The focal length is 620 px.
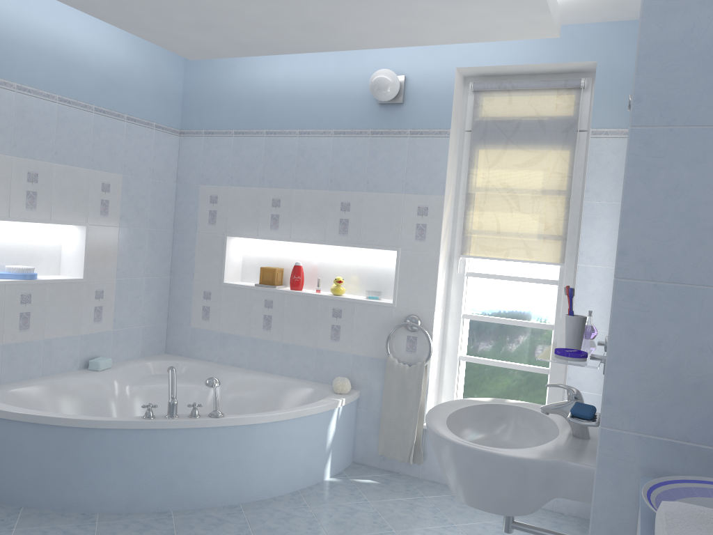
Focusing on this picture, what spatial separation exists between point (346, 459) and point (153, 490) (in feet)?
3.91

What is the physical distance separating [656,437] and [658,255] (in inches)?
15.5

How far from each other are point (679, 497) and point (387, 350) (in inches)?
102

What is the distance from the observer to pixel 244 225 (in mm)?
4150

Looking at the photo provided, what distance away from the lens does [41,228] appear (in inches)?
144

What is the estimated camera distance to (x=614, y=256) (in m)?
3.19

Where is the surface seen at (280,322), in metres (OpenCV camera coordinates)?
(-0.50, 0.36, 4.04)

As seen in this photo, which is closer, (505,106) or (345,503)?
(345,503)

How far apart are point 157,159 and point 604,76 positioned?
2.84 metres

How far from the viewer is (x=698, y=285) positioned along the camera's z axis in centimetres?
130

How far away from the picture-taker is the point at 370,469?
3715mm

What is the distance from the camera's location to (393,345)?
12.2 ft

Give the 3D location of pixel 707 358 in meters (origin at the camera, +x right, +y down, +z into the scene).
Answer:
(0.73, 0.19, 1.29)

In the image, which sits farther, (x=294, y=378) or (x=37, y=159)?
(x=294, y=378)

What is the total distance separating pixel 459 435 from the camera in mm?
2033

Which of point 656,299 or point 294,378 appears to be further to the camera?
point 294,378

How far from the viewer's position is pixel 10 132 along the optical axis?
3.23m

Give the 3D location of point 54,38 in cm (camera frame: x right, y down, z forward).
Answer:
(-167, -126, 341)

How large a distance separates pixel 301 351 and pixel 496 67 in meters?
2.08

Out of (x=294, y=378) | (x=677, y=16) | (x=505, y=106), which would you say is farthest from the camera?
(x=294, y=378)

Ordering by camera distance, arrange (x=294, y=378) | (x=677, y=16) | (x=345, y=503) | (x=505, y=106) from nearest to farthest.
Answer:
(x=677, y=16) → (x=345, y=503) → (x=505, y=106) → (x=294, y=378)

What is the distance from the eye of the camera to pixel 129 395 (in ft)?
12.4

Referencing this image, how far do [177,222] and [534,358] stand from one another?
8.49 feet
